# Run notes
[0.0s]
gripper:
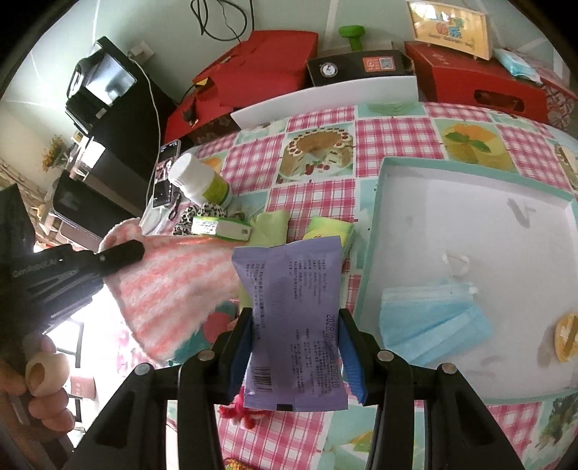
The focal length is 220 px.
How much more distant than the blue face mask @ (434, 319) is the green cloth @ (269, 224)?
~0.120 m
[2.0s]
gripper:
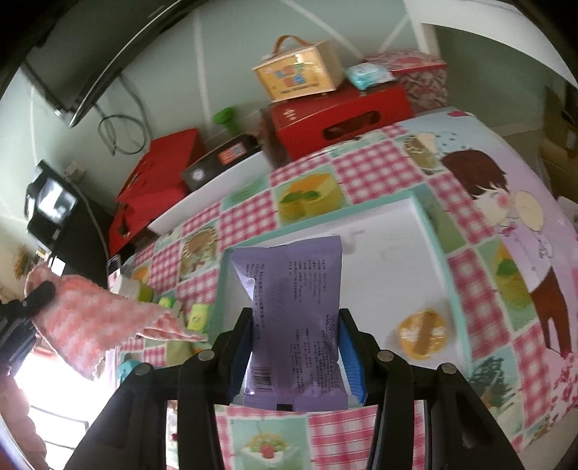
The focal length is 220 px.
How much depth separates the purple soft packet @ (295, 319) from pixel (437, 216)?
~0.138 m
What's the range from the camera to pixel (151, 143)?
~0.589 m
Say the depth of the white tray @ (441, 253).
~0.198 m
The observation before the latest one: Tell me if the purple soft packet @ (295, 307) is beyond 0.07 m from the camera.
Yep
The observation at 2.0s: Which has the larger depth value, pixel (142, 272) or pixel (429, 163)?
Pixel (142, 272)
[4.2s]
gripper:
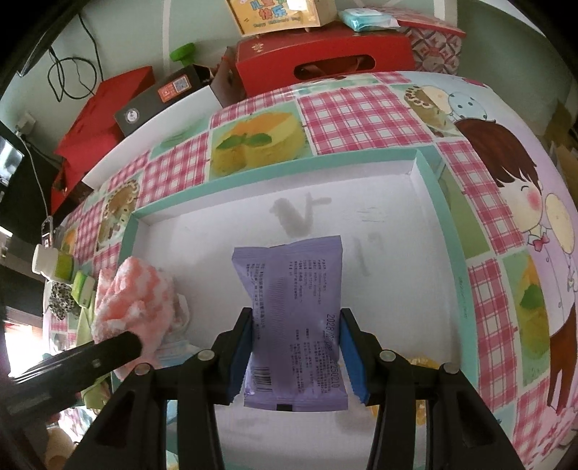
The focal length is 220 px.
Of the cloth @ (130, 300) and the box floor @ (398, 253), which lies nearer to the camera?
The cloth
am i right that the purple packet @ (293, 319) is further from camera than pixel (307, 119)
Nope
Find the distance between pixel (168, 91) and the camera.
~0.259 m
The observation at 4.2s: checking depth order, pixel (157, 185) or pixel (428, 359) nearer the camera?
Pixel (428, 359)
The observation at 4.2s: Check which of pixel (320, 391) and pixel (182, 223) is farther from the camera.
Pixel (182, 223)
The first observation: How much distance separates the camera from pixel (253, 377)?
~0.110 m
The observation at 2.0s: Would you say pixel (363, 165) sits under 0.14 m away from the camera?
Nope
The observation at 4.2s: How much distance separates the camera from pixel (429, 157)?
~0.166 m
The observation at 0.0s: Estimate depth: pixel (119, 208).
~0.596 m
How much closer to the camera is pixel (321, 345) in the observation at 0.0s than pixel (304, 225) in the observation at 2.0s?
0.197 m
